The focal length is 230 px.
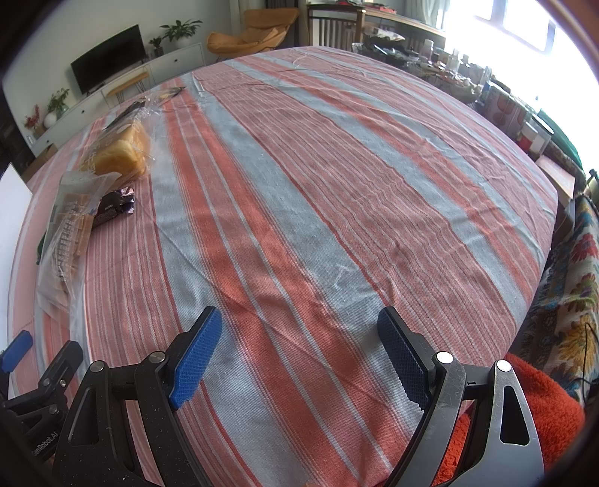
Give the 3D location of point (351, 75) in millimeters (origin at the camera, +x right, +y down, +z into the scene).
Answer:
(98, -304, 316)

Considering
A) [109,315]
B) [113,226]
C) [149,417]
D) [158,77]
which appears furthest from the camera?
[158,77]

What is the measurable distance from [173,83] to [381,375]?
23.62 inches

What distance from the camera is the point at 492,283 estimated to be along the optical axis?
120 millimetres

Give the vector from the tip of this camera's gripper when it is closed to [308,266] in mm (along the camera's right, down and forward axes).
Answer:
(6, -26, 4)

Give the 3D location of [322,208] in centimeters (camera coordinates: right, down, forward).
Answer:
(1.8, -2.7, 15.5)

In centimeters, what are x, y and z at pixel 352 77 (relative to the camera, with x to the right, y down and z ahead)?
(9.7, -29.2, 30.8)

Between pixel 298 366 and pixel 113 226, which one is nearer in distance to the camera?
pixel 298 366

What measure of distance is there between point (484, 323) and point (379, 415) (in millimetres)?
89

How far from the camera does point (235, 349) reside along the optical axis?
110 mm

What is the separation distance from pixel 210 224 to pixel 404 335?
135 mm

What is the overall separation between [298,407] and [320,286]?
6.7 cm

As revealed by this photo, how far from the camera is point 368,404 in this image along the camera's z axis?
0.303 ft

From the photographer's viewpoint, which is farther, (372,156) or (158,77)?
(158,77)

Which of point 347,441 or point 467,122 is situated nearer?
point 347,441

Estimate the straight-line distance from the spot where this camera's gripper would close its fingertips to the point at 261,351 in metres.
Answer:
0.032

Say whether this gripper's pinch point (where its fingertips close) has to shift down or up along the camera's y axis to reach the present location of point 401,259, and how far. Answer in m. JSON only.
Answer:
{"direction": "up", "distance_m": 0.029}

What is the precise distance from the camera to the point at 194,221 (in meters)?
0.154

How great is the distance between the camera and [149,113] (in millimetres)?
196

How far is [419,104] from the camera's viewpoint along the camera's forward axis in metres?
0.260

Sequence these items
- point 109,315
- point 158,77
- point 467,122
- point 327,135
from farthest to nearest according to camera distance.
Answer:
1. point 158,77
2. point 467,122
3. point 327,135
4. point 109,315

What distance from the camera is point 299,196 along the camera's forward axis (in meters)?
0.162

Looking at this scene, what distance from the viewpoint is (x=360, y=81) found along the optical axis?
0.298 metres

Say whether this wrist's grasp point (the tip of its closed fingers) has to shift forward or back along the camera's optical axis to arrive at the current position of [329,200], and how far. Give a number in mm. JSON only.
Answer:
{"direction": "forward", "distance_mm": 30}

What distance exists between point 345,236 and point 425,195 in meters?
0.083

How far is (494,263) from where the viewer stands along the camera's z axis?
0.128 m

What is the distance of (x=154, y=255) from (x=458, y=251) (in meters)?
0.215
